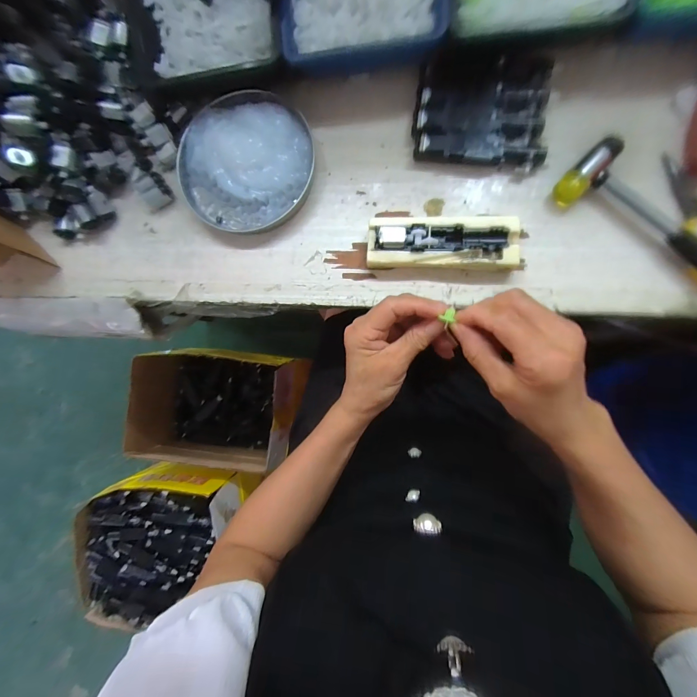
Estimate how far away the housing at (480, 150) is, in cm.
30.9
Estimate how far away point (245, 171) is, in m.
0.32
